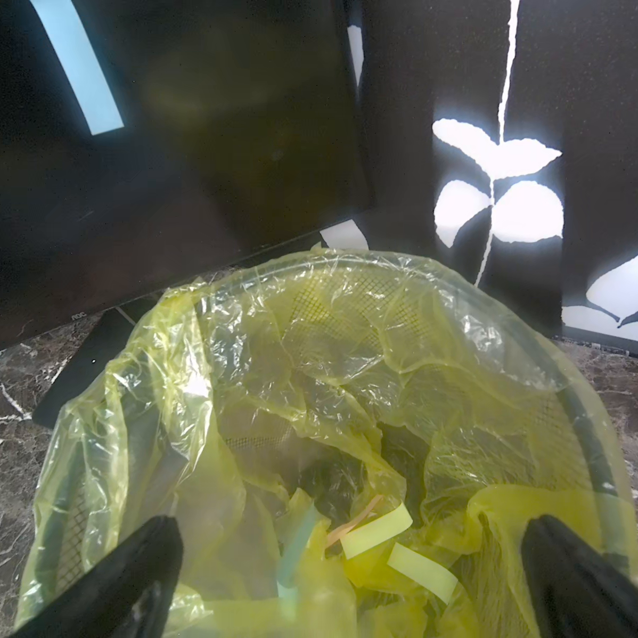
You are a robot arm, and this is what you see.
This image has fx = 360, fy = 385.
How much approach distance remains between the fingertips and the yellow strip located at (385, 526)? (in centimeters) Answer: 15.7 cm.
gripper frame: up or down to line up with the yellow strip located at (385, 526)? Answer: In gripper coordinates, pointing straight at the yellow strip located at (385, 526) requires the gripper to move down.
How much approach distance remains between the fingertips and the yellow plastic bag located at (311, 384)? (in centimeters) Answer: 17.5 cm.
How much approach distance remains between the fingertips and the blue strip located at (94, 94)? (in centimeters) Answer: 19.3 cm.
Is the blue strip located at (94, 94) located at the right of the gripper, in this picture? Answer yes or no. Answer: no
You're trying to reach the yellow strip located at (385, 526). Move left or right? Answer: Going by the photo, right.
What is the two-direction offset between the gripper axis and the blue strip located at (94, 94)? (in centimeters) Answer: The alignment correction needed for the blue strip located at (94, 94) in gripper coordinates is 15.8 cm to the left and 11.0 cm up.
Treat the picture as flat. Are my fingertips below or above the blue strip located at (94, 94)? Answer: The fingertips appear below the blue strip located at (94, 94) in the picture.
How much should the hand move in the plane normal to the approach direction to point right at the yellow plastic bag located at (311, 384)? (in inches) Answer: Shift 1.2 in to the left and 3.1 in down.
